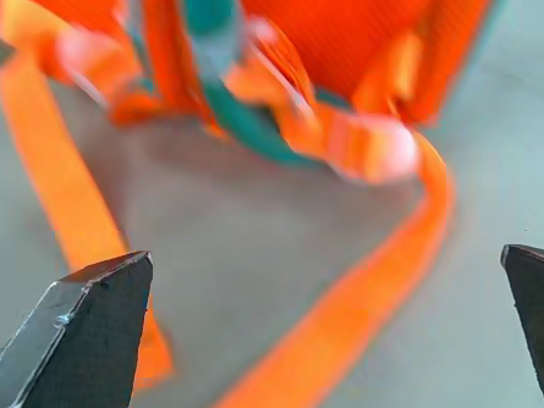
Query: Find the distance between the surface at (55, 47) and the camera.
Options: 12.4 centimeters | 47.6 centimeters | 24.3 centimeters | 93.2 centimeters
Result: 24.3 centimeters
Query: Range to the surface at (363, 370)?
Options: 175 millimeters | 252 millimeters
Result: 175 millimeters
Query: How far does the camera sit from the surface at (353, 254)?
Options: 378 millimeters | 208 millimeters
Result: 208 millimeters
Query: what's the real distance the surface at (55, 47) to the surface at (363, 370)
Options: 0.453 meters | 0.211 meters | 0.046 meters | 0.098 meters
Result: 0.211 meters
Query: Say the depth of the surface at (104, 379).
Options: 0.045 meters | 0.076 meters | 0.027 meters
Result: 0.076 meters
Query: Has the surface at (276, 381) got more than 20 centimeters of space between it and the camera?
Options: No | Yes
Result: No
